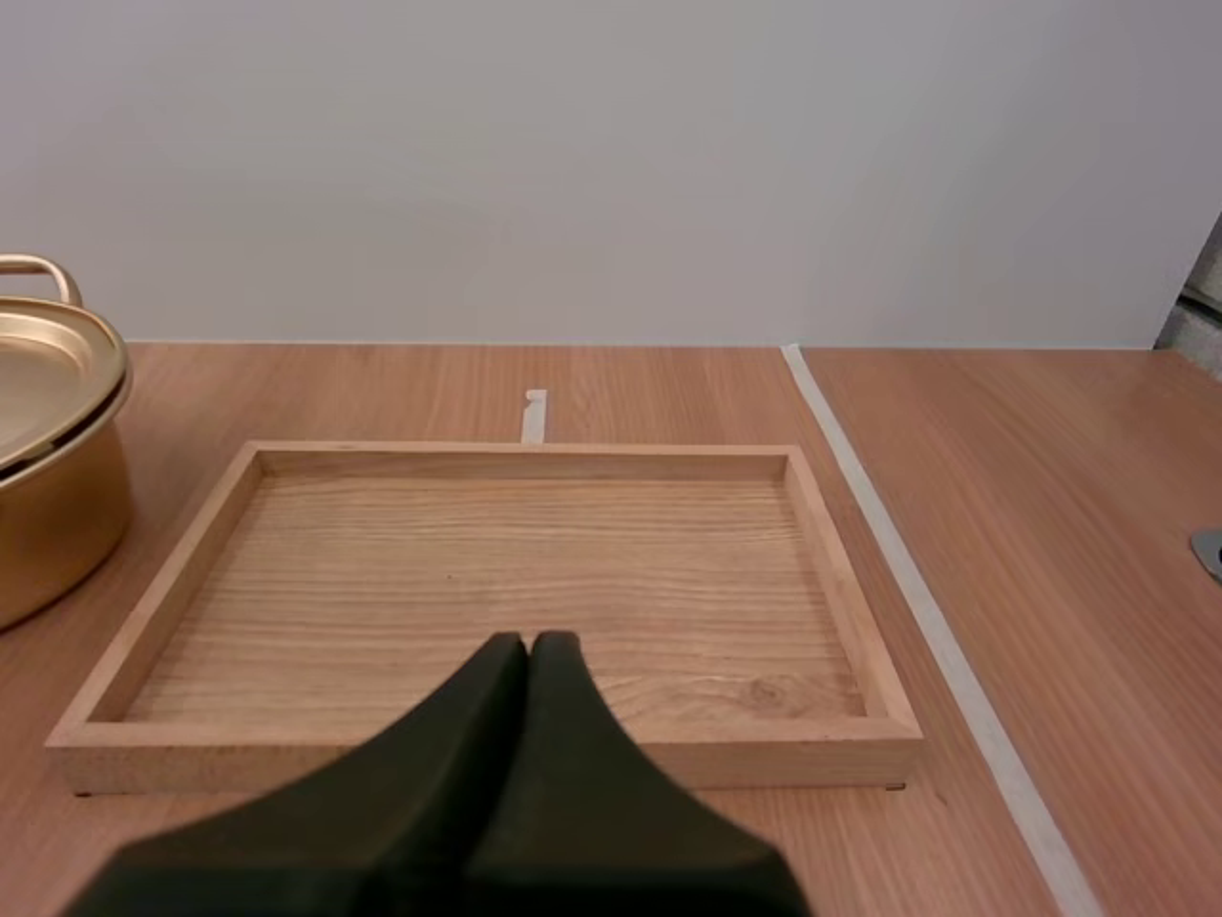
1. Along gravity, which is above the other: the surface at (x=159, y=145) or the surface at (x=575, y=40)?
It's the surface at (x=575, y=40).
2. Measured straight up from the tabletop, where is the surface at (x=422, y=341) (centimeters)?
It's 0.0 cm up.
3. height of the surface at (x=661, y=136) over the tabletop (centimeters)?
It's 13.1 cm up.
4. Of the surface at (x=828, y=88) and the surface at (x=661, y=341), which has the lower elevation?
The surface at (x=661, y=341) is lower.
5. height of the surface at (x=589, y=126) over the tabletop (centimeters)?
Its height is 13.5 cm.
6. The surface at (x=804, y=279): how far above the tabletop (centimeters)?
Its height is 4.8 cm.
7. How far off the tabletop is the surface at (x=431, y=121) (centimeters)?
Its height is 13.5 cm.
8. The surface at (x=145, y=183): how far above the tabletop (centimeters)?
It's 9.9 cm up.
